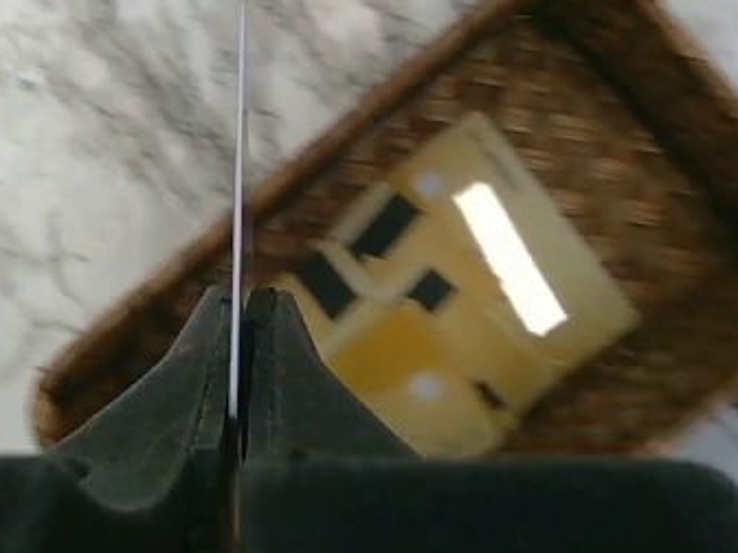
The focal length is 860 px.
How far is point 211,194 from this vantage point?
0.288 meters

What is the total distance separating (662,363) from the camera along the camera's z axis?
0.829 feet

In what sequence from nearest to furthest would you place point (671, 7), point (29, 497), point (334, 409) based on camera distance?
point (29, 497), point (334, 409), point (671, 7)

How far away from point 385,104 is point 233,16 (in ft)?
0.278

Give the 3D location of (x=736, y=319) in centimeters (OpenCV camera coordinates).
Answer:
(9.9, 1.1, 24.5)

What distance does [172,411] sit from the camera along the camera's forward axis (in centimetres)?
9.2

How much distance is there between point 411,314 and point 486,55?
8.8cm

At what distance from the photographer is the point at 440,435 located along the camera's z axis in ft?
0.951

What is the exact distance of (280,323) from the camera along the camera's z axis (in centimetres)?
12.4

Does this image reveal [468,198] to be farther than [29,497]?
Yes

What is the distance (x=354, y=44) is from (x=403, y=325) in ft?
0.310

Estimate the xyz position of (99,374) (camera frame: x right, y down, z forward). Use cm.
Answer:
(-8.4, 3.0, 26.6)

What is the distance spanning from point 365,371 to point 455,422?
3.3 cm

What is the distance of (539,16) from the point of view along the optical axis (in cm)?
27.6

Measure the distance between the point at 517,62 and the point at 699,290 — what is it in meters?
0.093

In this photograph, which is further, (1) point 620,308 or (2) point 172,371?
(1) point 620,308

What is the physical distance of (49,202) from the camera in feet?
0.949

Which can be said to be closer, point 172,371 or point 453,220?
point 172,371

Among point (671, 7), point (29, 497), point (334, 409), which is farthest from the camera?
point (671, 7)

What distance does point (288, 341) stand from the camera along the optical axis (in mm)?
117

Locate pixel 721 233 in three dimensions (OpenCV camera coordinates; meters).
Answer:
(0.112, -0.014, 0.285)

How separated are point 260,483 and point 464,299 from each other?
0.255m

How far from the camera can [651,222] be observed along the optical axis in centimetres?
28.6
